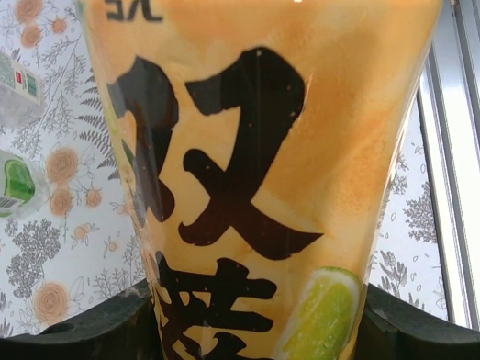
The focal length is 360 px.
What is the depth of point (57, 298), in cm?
36.9
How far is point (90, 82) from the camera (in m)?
0.404
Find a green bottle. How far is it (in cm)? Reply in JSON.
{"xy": [6, 185], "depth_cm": 33.5}
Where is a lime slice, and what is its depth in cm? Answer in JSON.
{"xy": [318, 330], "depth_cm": 7.9}
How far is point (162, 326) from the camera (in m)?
0.086
